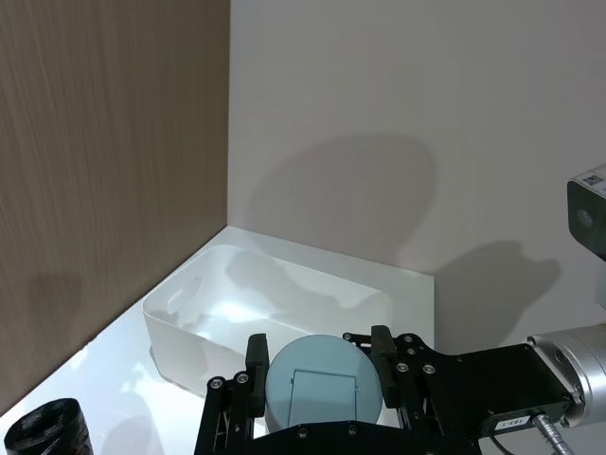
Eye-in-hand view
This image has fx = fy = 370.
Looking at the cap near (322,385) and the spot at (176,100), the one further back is the spot at (176,100).
